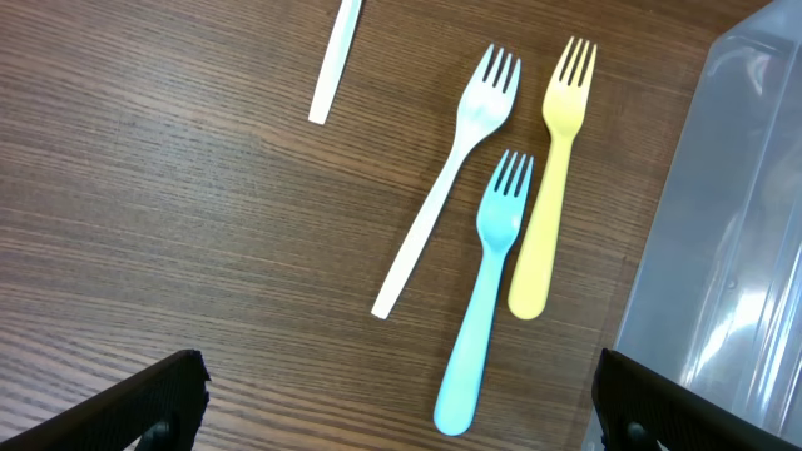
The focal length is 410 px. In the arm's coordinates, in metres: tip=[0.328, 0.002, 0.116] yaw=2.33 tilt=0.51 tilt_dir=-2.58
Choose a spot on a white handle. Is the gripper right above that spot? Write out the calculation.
White handle: at (421, 227)
Where the gripper would land: (374, 297)
Error right in the image ≈ 0.026 m
Error up in the image ≈ 0.039 m
Image right, in the arm's axes = (cos(yaw), sin(yaw)) = (cos(2.33), sin(2.33)) = (-0.688, 0.725)
Image up, in the arm's axes = (-sin(yaw), cos(yaw)) = (-0.725, -0.688)
Move = error right × image right + error up × image up = 0.026 × (-0.688, 0.725) + 0.039 × (-0.725, -0.688) = (-0.046, -0.008) m
New position = tip + move = (0.328, 0.002) + (-0.046, -0.008) = (0.282, -0.006) m
Distance to move = √((-0.046)² + (-0.008)²) = 0.047 m
Lined up (within 0.02 m)? 0.047 ≥ 0.02, so no
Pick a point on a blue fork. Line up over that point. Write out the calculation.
Blue fork: at (503, 206)
Where the gripper would land: (374, 297)
Error right in the image ≈ 0.072 m
Error up in the image ≈ 0.051 m
Image right, in the arm's axes = (cos(yaw), sin(yaw)) = (cos(2.33), sin(2.33)) = (-0.688, 0.725)
Image up, in the arm's axes = (-sin(yaw), cos(yaw)) = (-0.725, -0.688)
Move = error right × image right + error up × image up = 0.072 × (-0.688, 0.725) + 0.051 × (-0.725, -0.688) = (-0.087, 0.017) m
New position = tip + move = (0.328, 0.002) + (-0.087, 0.017) = (0.241, 0.019) m
Distance to move = √((-0.087)² + 0.017²) = 0.089 m
Lined up before the move (within 0.02 m)? 0.089 ≥ 0.02, so no
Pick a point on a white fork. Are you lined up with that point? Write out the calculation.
White fork: at (489, 95)
Where the gripper would land: (374, 297)
Error right in the image ≈ 0.060 m
Error up in the image ≈ 0.110 m
Image right, in the arm's axes = (cos(yaw), sin(yaw)) = (cos(2.33), sin(2.33)) = (-0.688, 0.725)
Image up, in the arm's axes = (-sin(yaw), cos(yaw)) = (-0.725, -0.688)
Move = error right × image right + error up × image up = 0.060 × (-0.688, 0.725) + 0.110 × (-0.725, -0.688) = (-0.121, -0.032) m
New position = tip + move = (0.328, 0.002) + (-0.121, -0.032) = (0.207, -0.030) m
Distance to move = √((-0.121)² + (-0.032)²) = 0.125 m
Lined up (within 0.02 m)? 0.125 ≥ 0.02, so no
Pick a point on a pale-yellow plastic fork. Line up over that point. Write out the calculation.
Pale-yellow plastic fork: at (569, 87)
Where the gripper would land: (374, 297)
Error right in the image ≈ 0.111 m
Error up in the image ≈ 0.121 m
Image right, in the arm's axes = (cos(yaw), sin(yaw)) = (cos(2.33), sin(2.33)) = (-0.688, 0.725)
Image up, in the arm's axes = (-sin(yaw), cos(yaw)) = (-0.725, -0.688)
Move = error right × image right + error up × image up = 0.111 × (-0.688, 0.725) + 0.121 × (-0.725, -0.688) = (-0.164, -0.003) m
New position = tip + move = (0.328, 0.002) + (-0.164, -0.003) = (0.164, -0.001) m
Distance to move = √((-0.164)² + (-0.003)²) = 0.164 m
Lined up before the move (within 0.02 m)? 0.164 ≥ 0.02, so no
